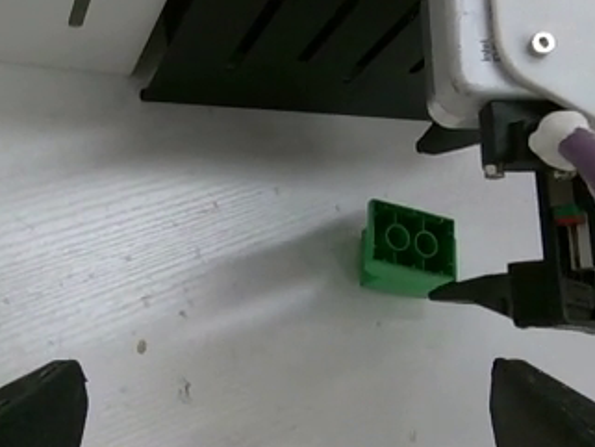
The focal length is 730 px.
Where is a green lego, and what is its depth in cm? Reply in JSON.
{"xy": [406, 256], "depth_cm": 35.4}
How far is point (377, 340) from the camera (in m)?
0.375
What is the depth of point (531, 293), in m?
0.226
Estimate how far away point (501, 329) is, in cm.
41.4
